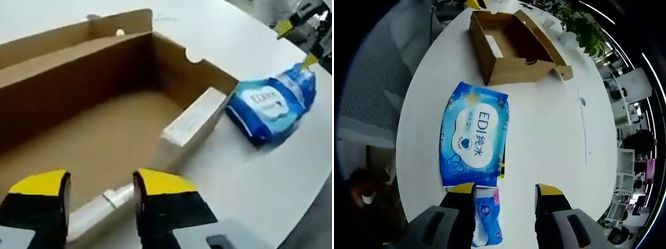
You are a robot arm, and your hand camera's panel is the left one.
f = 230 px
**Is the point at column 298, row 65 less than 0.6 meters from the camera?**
yes

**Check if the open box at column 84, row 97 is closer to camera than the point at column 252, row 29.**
yes

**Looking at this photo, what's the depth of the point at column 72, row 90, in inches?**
Its depth is about 10.3 inches.

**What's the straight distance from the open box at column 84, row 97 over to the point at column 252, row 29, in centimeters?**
About 66.6 centimeters apart.

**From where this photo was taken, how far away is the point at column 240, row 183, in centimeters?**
Depth: 29.2 centimeters.

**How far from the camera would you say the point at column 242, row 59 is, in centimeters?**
The depth is 53.7 centimeters.

